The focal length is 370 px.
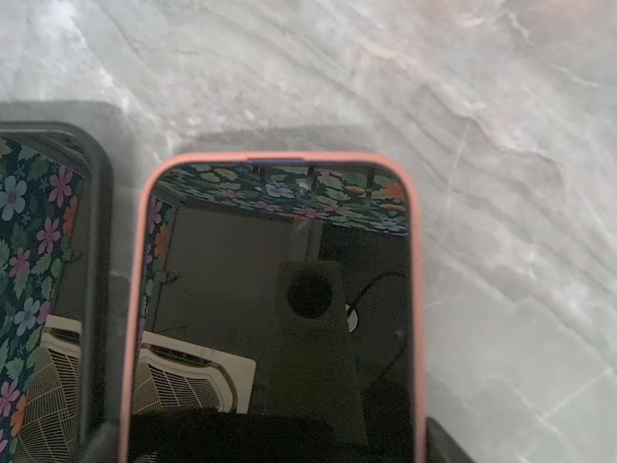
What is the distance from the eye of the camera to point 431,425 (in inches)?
3.53

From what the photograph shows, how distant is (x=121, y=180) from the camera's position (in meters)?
0.102

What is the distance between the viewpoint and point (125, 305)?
0.097 meters

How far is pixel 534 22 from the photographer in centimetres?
12.5

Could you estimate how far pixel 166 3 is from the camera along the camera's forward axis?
0.113m

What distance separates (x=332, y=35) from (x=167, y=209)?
0.072m

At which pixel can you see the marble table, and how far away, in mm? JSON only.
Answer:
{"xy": [565, 153], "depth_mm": 120}

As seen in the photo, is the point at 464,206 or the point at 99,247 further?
the point at 464,206

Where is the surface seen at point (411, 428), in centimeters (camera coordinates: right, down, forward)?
(2.4, 4.5, 9.3)

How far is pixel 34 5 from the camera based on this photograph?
108mm

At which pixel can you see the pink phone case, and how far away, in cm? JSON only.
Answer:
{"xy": [130, 324], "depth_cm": 9.0}

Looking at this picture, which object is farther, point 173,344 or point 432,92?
point 432,92

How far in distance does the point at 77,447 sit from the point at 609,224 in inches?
6.11

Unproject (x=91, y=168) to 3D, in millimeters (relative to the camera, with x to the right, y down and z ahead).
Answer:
(-59, -16, 94)

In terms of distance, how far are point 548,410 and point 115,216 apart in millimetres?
131

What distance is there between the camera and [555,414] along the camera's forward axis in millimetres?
108

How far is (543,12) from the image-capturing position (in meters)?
0.126

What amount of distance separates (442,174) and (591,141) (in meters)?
0.048

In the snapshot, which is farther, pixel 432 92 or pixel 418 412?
pixel 432 92
